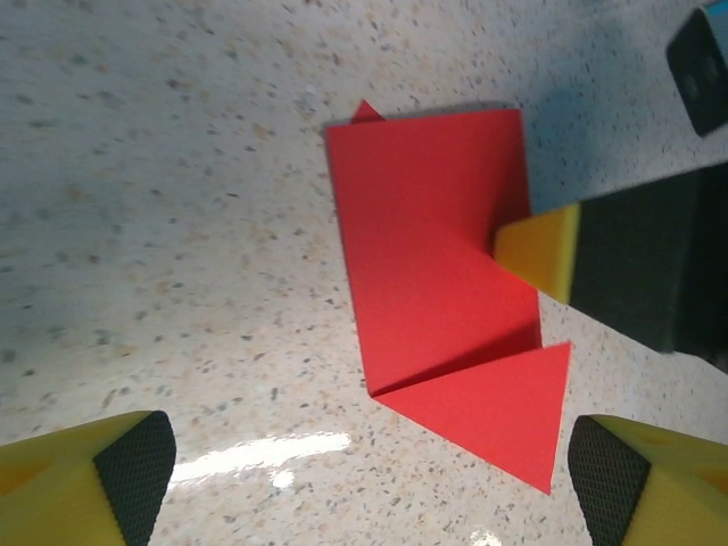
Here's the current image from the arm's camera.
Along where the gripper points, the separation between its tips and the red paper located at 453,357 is 9 centimetres.
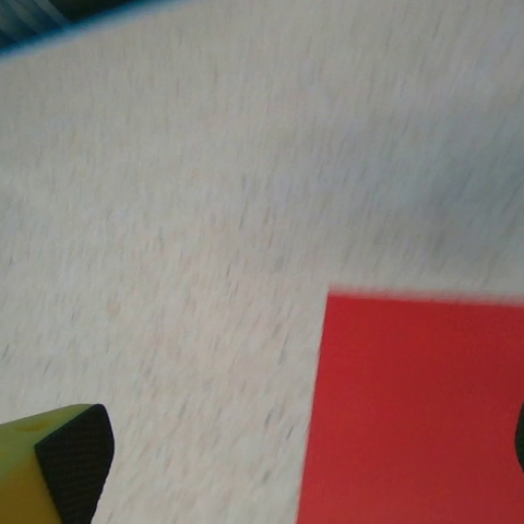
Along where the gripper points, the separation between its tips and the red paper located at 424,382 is 11 centimetres.
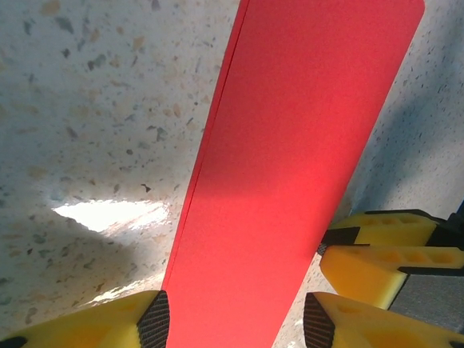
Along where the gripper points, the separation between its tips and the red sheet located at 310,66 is 5 centimetres.
